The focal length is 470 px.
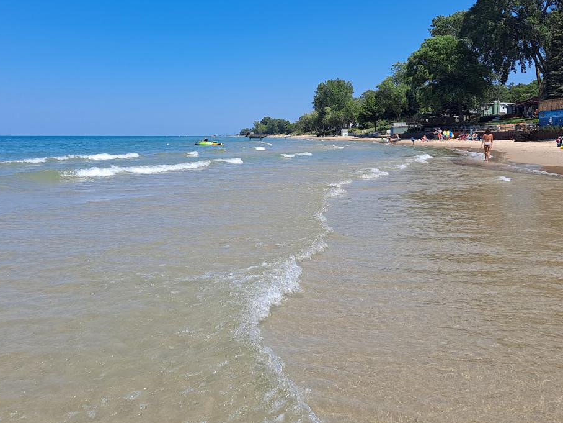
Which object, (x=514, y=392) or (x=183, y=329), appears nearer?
(x=514, y=392)

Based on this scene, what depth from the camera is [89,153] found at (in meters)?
54.0

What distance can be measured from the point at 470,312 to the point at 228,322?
91.1 inches

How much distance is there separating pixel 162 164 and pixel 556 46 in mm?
42687

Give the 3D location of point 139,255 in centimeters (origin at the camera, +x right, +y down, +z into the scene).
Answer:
(-209, 65, 703)

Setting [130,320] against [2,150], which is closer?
[130,320]

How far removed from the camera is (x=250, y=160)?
123 feet

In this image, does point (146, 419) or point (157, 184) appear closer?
point (146, 419)

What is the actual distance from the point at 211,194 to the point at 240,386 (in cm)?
1178

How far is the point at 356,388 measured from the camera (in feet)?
10.4

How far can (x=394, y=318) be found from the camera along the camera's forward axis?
440cm

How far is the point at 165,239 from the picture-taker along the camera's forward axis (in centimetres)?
811

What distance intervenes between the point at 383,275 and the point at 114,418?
368cm

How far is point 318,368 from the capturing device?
349 centimetres

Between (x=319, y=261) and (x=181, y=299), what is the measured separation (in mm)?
2137

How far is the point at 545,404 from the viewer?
292 centimetres

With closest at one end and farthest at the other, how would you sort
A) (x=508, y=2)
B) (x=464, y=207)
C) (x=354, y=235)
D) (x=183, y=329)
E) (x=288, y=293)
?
(x=183, y=329) < (x=288, y=293) < (x=354, y=235) < (x=464, y=207) < (x=508, y=2)

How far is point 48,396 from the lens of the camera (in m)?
3.26

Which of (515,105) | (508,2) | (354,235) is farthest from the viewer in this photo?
(515,105)

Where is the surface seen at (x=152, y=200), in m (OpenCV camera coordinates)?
(-3.59, -0.29, 13.30)

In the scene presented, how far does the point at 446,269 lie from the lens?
604cm

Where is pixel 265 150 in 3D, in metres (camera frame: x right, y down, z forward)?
(-2.20, -8.30, 64.07)

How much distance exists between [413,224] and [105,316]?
6.25 m
